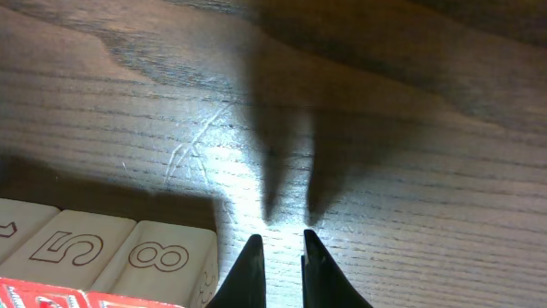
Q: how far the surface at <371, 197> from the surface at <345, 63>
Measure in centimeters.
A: 4.3 cm
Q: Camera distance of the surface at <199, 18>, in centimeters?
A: 7.5 cm
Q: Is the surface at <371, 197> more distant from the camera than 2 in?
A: yes
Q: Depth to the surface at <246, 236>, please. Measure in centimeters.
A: 10.9 cm
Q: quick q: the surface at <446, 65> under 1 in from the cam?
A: no
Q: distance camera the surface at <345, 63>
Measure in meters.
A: 0.076 m
